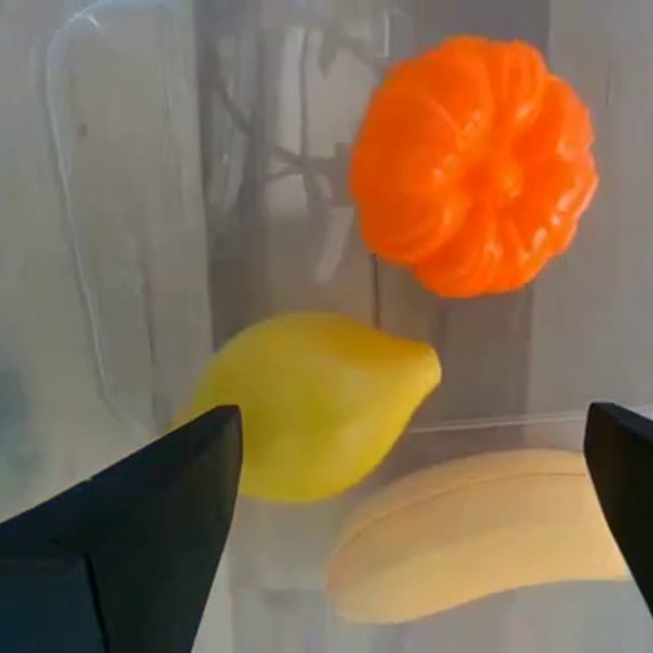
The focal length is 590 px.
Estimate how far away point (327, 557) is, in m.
0.18
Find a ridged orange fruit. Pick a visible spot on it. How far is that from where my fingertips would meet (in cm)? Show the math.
Where the fingertips would meet: pixel (420, 427), depth ≈ 10.9 cm
Ridged orange fruit: pixel (474, 164), depth ≈ 12.0 cm
Forward = object depth − fingertip depth = 12.0 − 10.9 = 1.1 cm
Right of the fingertips ≈ 1.2 cm
Down from the fingertips ≈ -5.2 cm
Total distance = √(forward² + right² + down²) = √(1.1² + 1.2² + (-5.2)²) = 5.4 cm
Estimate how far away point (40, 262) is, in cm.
16.1
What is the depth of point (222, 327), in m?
0.16
